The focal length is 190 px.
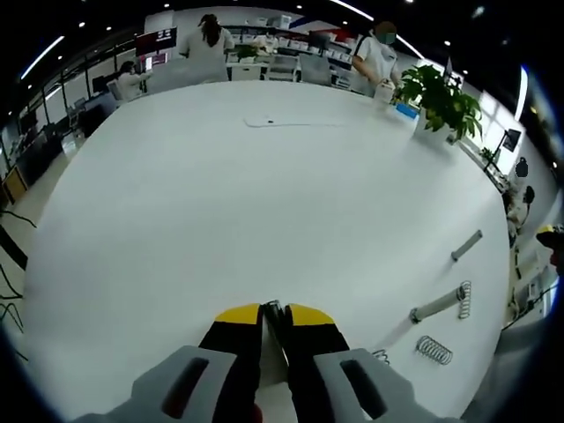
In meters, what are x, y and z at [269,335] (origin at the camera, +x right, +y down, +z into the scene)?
(-0.006, 0.077, 0.108)

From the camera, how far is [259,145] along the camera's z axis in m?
0.265

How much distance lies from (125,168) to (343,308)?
1.080 feet

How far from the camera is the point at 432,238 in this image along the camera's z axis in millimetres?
188

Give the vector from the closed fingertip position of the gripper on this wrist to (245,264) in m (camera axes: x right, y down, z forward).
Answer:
(-0.029, -0.023, 0.029)

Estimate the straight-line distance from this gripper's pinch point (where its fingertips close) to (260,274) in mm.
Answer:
34

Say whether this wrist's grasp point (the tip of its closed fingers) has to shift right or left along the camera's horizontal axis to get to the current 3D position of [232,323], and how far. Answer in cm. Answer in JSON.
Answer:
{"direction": "left", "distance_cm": 2.6}

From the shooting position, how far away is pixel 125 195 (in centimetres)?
17.5

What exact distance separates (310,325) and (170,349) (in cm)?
10.0

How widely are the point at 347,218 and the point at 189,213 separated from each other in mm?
162

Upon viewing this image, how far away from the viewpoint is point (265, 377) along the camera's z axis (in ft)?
0.296

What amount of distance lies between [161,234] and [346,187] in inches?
8.57

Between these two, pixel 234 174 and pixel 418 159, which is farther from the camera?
pixel 418 159

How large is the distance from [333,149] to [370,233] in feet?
0.568

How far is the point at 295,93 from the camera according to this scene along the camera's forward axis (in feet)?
1.856

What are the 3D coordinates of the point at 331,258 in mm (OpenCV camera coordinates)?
(47, 34, 156)

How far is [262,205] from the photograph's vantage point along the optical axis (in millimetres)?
187

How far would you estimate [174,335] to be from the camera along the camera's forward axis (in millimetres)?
99

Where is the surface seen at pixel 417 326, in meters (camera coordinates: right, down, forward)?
(0.130, 0.099, 0.115)

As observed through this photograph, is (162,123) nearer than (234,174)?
No

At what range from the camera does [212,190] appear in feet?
0.633

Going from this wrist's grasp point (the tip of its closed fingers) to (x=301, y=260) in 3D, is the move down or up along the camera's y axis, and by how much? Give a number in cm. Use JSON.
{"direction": "up", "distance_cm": 2.5}

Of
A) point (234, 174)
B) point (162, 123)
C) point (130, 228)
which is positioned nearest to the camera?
point (130, 228)

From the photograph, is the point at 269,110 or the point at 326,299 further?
the point at 269,110

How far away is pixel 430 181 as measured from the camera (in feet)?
0.960

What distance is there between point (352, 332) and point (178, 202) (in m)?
0.203

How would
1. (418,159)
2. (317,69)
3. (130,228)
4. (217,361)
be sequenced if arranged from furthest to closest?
1. (317,69)
2. (418,159)
3. (130,228)
4. (217,361)
